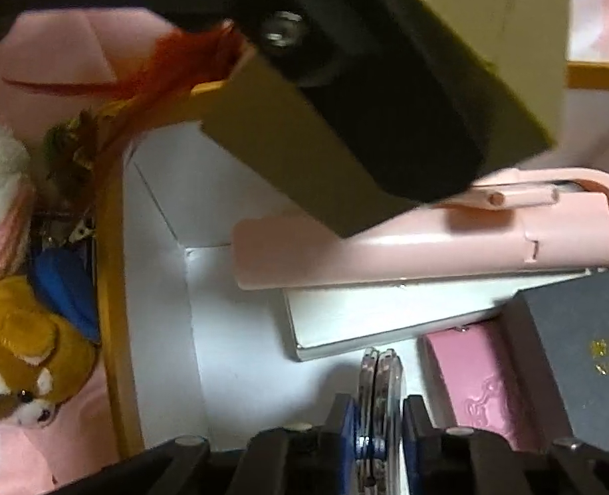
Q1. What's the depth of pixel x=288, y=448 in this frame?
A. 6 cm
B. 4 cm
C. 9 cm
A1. C

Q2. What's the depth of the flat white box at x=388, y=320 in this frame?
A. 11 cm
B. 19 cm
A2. B

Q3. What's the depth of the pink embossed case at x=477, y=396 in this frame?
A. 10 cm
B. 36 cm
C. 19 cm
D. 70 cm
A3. C

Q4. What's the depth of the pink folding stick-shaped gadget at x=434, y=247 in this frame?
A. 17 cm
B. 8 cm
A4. A

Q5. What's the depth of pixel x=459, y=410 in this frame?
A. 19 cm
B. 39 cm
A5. A

